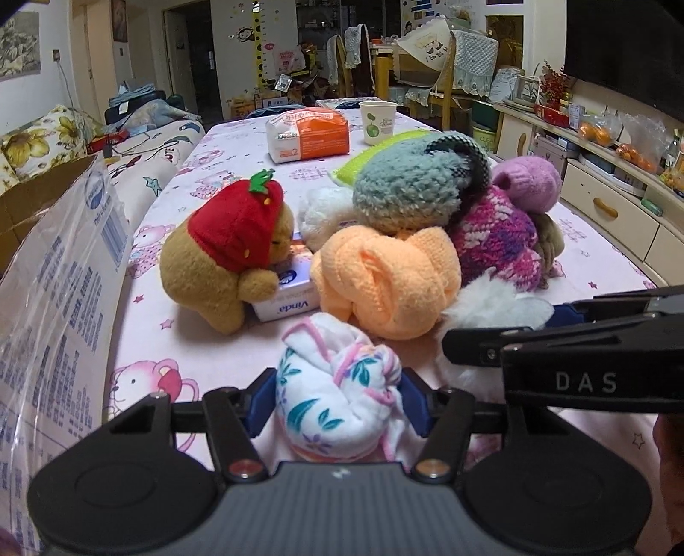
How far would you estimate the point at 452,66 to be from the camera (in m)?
1.37

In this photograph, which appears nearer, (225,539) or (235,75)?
(225,539)

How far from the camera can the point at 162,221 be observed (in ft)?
1.09

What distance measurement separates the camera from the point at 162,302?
230mm

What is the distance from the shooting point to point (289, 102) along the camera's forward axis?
3306 mm

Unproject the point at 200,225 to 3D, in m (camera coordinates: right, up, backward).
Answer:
(-0.080, 0.043, -0.169)

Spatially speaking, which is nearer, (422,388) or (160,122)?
(422,388)

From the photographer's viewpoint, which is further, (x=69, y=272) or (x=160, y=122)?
(x=160, y=122)

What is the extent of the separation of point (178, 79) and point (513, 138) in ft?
12.93

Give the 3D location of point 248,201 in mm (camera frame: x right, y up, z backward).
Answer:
(-52, 56, -170)

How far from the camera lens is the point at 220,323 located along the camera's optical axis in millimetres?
192

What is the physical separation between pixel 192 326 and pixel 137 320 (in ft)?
0.18

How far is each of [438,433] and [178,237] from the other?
0.566ft

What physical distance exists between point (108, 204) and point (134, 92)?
186.4cm

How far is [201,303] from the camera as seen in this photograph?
179 millimetres

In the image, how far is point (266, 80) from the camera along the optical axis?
10.366 ft

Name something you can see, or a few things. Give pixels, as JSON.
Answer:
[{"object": "cardboard box", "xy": [56, 265]}]

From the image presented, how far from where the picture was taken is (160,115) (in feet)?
4.32
